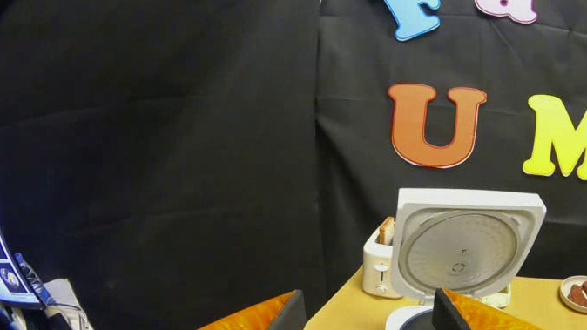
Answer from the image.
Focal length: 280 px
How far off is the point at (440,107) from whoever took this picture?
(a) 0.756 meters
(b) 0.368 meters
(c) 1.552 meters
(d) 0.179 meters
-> a
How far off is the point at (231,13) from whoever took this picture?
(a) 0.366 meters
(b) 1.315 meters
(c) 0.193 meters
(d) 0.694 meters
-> d
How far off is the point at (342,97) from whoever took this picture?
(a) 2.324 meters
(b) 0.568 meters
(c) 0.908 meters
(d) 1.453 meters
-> c
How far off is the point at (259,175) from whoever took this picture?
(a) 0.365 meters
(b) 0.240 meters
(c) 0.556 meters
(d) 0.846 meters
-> d
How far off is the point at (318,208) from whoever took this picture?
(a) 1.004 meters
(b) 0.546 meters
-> a
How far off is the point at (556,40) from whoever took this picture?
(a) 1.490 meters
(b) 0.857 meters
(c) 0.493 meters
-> c
